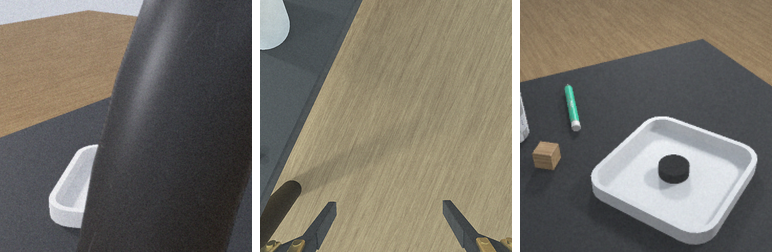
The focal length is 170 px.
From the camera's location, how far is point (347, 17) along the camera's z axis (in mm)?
188

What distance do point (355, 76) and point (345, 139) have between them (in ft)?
1.019

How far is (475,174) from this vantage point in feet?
3.297

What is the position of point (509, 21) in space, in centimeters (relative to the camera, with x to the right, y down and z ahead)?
(72.4, -61.6, 102.3)

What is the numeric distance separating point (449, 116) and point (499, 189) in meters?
0.547

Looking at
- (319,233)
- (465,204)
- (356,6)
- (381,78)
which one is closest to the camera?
(319,233)

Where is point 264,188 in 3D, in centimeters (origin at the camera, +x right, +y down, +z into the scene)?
(-12.1, 6.3, 17.5)

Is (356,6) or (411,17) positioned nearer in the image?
(356,6)

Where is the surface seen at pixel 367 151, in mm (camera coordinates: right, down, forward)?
(-92, 128, 874)

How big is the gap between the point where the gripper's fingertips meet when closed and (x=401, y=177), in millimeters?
790

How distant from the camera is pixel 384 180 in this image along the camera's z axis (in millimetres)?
895

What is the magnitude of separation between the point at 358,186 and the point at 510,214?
94.7 cm

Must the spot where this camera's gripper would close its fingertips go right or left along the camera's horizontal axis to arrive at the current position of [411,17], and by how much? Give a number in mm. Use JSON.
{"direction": "right", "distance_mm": 129}

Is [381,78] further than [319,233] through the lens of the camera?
Yes

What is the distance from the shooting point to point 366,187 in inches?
34.56

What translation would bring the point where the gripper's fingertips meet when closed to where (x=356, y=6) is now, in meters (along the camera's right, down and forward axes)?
(-0.037, -0.210, 0.047)

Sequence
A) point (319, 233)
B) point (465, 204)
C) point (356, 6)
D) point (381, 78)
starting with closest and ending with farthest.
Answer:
point (319, 233) → point (356, 6) → point (381, 78) → point (465, 204)

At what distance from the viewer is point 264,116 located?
173mm

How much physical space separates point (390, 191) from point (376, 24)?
849 mm

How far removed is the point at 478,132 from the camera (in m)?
1.000

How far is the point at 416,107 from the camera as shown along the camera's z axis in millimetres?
921

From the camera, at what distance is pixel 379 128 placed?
88.4cm

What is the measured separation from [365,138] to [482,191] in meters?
0.758

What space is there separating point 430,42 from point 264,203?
0.981m

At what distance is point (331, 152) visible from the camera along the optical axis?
83.9cm

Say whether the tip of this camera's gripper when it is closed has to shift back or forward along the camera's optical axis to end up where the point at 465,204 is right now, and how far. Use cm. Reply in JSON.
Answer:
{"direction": "forward", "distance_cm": 84.3}
